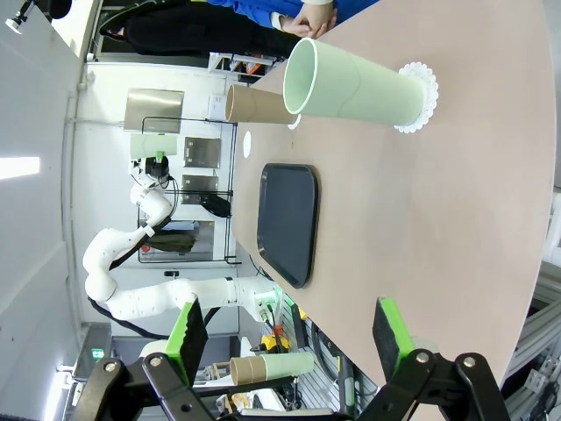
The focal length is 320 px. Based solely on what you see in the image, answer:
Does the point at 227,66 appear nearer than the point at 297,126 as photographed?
No

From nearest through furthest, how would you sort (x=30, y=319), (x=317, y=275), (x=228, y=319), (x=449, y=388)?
(x=449, y=388) < (x=317, y=275) < (x=30, y=319) < (x=228, y=319)

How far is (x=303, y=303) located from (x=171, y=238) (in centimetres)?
368.1

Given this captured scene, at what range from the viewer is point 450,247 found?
32.1 centimetres

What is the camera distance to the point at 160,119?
4037 mm

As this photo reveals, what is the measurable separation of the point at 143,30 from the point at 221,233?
313.0 cm

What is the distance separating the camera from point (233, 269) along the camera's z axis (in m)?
4.64

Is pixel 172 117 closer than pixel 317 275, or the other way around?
pixel 317 275

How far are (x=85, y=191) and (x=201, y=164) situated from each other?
170.1 cm

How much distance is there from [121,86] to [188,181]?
1.70 m

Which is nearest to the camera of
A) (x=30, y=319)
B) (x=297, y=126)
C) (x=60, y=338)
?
(x=297, y=126)

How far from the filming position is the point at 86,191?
380.7 cm

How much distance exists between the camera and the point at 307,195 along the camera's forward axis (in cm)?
65.6

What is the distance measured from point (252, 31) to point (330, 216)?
2.16 metres

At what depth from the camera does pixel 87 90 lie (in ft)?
11.87

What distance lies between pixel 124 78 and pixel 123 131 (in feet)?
2.52

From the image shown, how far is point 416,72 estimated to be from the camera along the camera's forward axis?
35.8 cm

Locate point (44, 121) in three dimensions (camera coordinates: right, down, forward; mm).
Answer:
(-2563, -1056, 2644)

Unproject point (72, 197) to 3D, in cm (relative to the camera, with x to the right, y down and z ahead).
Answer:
(-289.3, -29.8, 373.9)

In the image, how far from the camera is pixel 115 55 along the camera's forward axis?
372.3 centimetres

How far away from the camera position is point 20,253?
7.415 feet

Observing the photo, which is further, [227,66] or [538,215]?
[227,66]

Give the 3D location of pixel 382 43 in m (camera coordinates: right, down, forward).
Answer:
(0.154, -0.268, 0.419)
